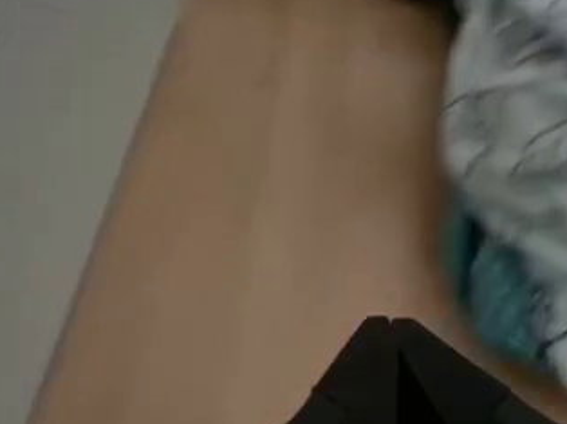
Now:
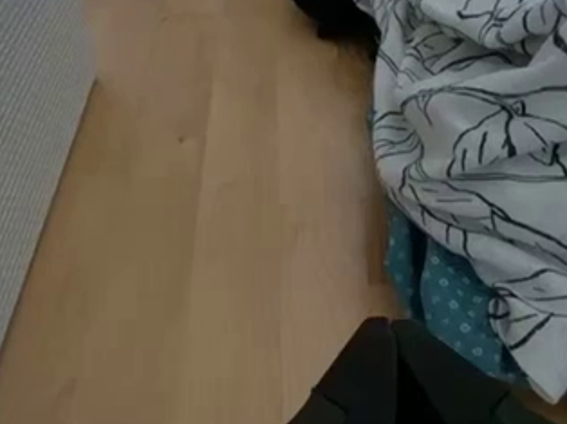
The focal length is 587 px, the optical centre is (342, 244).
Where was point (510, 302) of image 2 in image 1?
[554, 299]
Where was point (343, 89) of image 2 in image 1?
[418, 54]
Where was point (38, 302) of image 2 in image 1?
[120, 241]
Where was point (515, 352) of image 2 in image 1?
[550, 347]
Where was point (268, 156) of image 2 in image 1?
[338, 119]
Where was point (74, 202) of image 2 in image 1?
[155, 147]
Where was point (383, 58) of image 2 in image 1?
[464, 38]
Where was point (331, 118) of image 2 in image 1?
[403, 86]
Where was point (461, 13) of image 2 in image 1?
[551, 8]
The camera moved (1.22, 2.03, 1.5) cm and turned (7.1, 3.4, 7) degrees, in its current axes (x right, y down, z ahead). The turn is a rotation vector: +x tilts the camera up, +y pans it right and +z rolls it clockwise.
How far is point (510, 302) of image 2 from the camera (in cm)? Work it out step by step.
Same point in image 1: (554, 299)
Lens distortion: small
Without the rotation = (554, 299) rotated by (-7.1, -3.4, -7) degrees = (528, 347)
Disparity in y = 347 - 302 = 45 px
Pixels from centre = 347 - 244 = 103 px
Depth = (focal length * move down - pixels from centre * move ahead) / disparity = (587 * 2.03 - 103 * 1.5) / 45 = (1191.61 - 154.5) / 45 = 1037.11 / 45 = 23.0 cm
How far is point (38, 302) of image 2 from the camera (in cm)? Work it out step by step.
Same point in image 1: (120, 241)
Lens distortion: small
Without the rotation = (120, 241) rotated by (-7.1, -3.4, -7) degrees = (83, 345)
Disparity in x = 83 - 38 = 45 px
Pixels from centre = 83 - 342 = -259 px
Depth = (focal length * move right - pixels from centre * move ahead) / disparity = (587 * 1.22 - (-259) * 1.5) / 45 = (716.14 - (-388.5)) / 45 = 1104.64 / 45 = 24.5 cm
